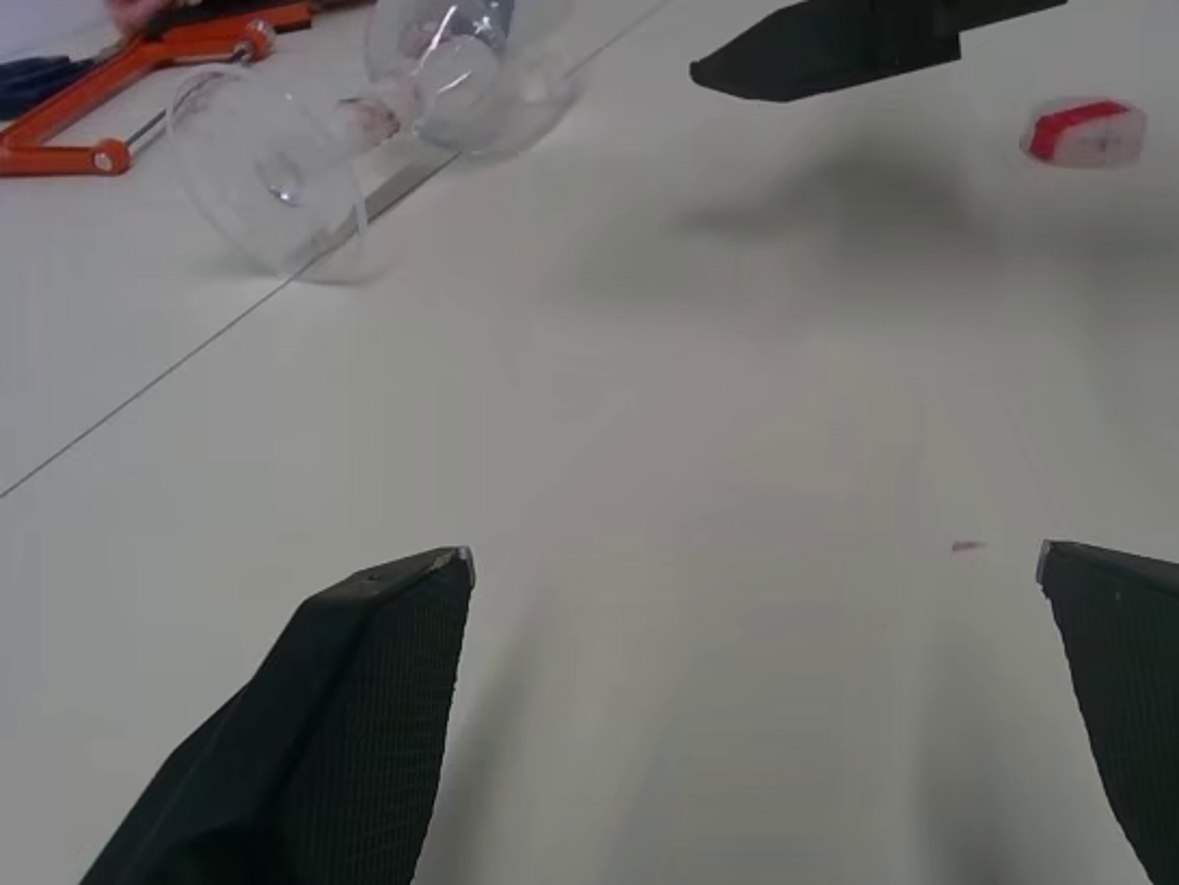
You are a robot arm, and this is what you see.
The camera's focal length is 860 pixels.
**Question:** How long is the small red cap, measured along its longest visible side?
**Answer:** ~42mm

